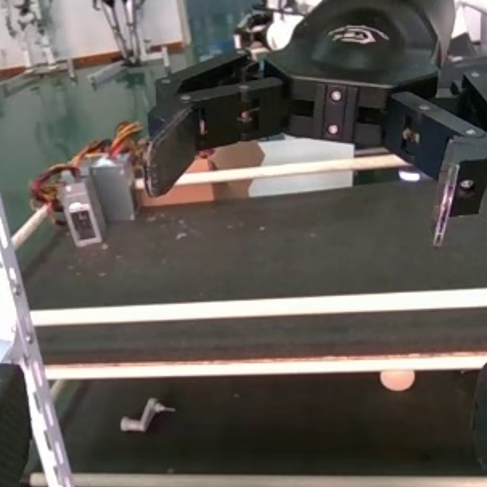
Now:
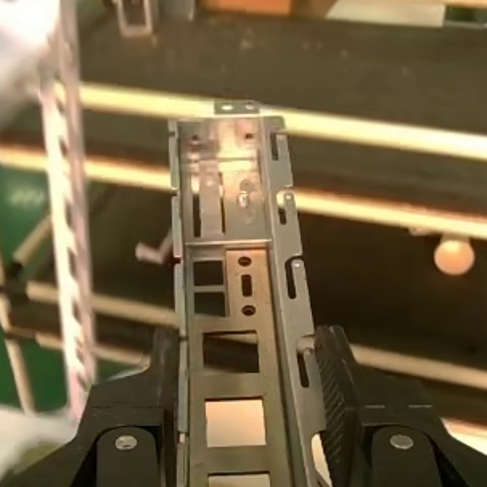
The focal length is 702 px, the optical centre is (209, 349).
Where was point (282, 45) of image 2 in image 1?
[207, 237]
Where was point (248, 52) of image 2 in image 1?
[183, 242]
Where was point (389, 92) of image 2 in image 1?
[299, 262]
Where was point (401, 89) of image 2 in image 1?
[308, 257]
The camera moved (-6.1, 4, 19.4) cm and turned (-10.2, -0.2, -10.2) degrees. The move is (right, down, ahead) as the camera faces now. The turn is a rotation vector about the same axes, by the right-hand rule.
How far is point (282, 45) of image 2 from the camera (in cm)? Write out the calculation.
Match in image 1: (207, 237)
Lens distortion: small
With the camera's turn undone = (207, 237) rotated by (10.2, 0.2, 10.2) degrees = (242, 106)
Disparity in y = 106 - 45 = 61 px
Pixels from centre = 106 - 349 = -243 px
Depth = (focal length · move down - pixels from centre · move ahead) / disparity = (702 · 4 - (-243) · 19.4) / 61 = (2808 - (-4714.2)) / 61 = 7522.2 / 61 = 123.3 cm
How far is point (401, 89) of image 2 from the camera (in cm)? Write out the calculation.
Match in image 1: (308, 257)
Lens distortion: small
With the camera's turn undone = (308, 257) rotated by (10.2, 0.2, 10.2) degrees = (341, 146)
Disparity in x = 341 - 401 = -60 px
Pixels from centre = 341 - 209 = 132 px
Depth = (focal length · move right - pixels from centre · move ahead) / disparity = (702 · (-6.1) - 132 · 19.4) / (-60) = (-4282.2 - 2560.8) / (-60) = -6843 / (-60) = 114.0 cm
